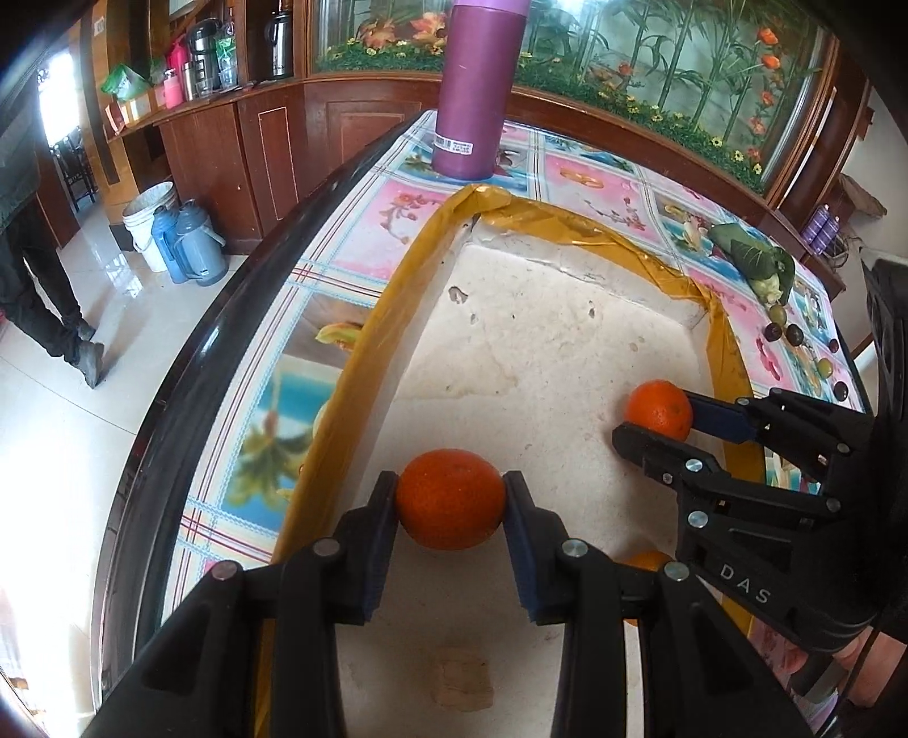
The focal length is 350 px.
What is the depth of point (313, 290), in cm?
18.2
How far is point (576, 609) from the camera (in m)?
0.06
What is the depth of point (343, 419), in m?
0.11
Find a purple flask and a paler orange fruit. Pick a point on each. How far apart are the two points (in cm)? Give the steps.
Purple flask: at (474, 142), depth ≈ 25.3 cm
Paler orange fruit: at (449, 490), depth ≈ 9.9 cm
Gap in the image plane ≈ 25.3 cm
Depth gap = 25.3 − 9.9 = 15.4 cm
Total distance = √(gap in the image plane² + depth gap²) = √(25.3² + 15.4²) = 29.6 cm
